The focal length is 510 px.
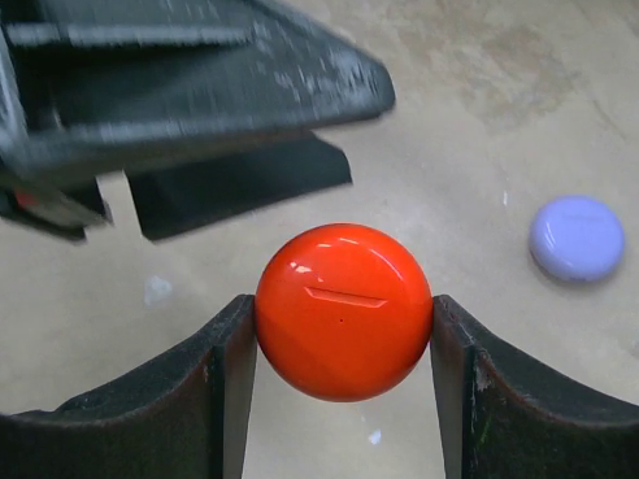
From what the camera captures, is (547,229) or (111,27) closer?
(111,27)

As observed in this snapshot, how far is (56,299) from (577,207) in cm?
30.6

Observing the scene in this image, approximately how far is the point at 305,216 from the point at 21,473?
269mm

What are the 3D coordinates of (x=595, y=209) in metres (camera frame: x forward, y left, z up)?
(0.269, -0.151, 0.016)

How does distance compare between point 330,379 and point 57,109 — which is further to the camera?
point 330,379

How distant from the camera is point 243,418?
0.126 meters

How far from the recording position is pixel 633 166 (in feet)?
0.984

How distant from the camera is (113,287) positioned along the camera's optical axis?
1.015 ft

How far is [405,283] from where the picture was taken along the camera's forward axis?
131 mm

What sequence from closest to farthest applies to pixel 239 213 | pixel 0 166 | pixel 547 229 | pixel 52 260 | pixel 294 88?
pixel 0 166
pixel 294 88
pixel 239 213
pixel 547 229
pixel 52 260

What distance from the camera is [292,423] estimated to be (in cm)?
26.2

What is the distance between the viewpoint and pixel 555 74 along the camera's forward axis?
0.336m

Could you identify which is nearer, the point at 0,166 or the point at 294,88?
the point at 0,166

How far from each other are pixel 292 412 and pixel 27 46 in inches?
8.37

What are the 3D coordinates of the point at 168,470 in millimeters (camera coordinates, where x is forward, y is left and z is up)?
(74, 22, -34)

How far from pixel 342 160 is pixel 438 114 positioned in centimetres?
16.9

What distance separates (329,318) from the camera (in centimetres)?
13.0

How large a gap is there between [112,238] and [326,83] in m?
0.247

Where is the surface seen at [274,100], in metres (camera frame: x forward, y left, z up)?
(0.114, 0.010, 0.031)

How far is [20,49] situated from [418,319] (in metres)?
0.105

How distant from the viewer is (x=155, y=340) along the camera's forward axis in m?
0.292

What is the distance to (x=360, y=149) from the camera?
1.079 feet

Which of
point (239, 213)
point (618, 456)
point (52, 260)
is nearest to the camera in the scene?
point (618, 456)
